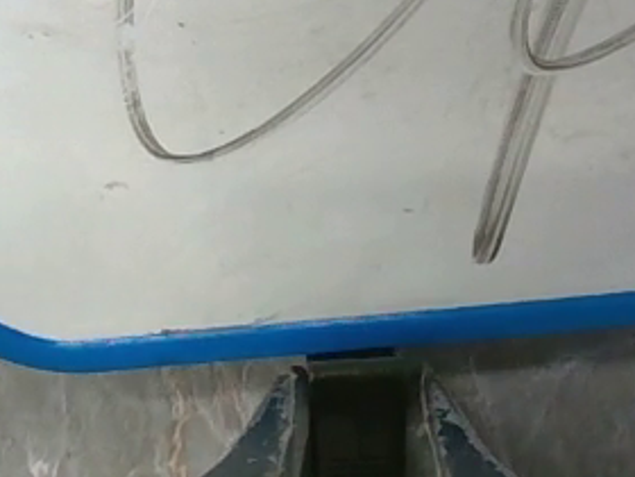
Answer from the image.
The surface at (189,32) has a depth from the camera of 11 cm.
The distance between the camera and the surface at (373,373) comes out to 14 cm.
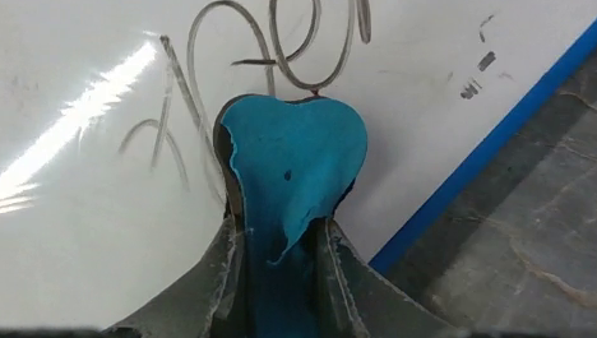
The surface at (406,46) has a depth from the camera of 16 cm.
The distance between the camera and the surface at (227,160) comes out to 14 cm.
